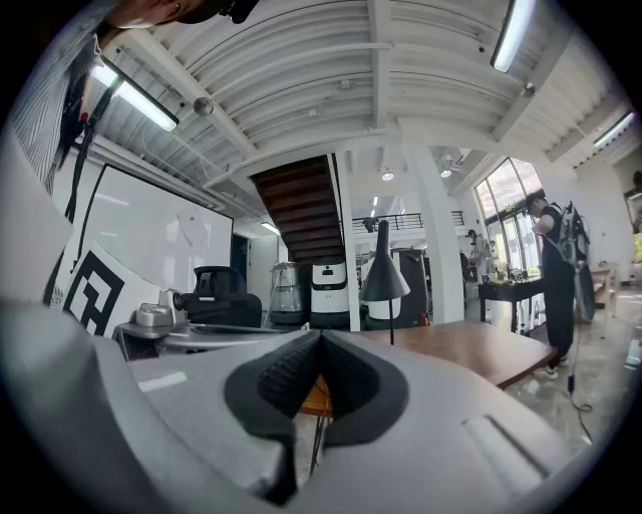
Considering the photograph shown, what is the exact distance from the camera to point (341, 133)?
1.507 meters

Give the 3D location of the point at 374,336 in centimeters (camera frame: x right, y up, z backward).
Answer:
(29.1, -44.4, -76.2)

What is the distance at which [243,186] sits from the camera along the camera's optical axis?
7.416ft

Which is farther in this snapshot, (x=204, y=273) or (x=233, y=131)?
(x=233, y=131)

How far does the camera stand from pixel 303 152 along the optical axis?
67.47 inches

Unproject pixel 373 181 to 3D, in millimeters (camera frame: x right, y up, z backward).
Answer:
(2176, 3212, -5851)

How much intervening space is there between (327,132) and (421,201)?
137.7 cm

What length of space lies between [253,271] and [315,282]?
92.38 inches

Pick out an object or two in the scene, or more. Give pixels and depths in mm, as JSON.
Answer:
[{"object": "lamp", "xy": [385, 276], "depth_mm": 391}]

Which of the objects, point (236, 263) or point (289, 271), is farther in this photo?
point (236, 263)

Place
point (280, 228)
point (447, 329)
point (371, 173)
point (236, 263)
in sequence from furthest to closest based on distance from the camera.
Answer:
point (371, 173) → point (236, 263) → point (280, 228) → point (447, 329)

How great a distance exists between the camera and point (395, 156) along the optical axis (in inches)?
178.49

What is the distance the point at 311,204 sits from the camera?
2.606 metres

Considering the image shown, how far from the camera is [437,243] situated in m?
1.166

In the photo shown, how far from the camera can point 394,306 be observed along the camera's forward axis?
1568 mm

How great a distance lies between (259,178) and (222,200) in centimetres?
99.5

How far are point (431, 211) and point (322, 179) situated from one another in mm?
1654

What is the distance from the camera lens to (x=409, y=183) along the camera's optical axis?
560.9 centimetres
